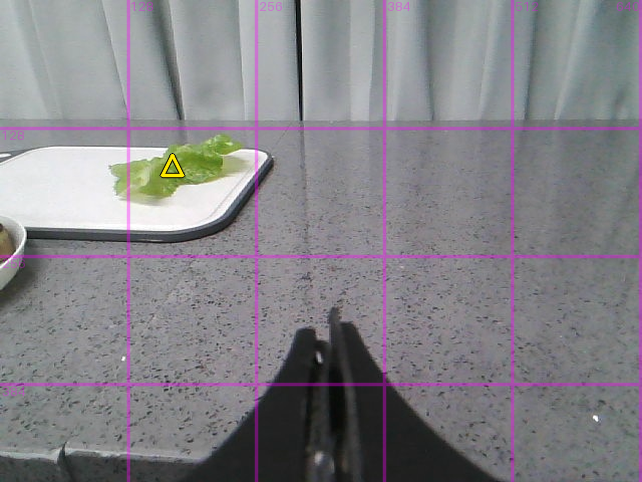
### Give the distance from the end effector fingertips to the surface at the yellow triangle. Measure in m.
about 0.425 m

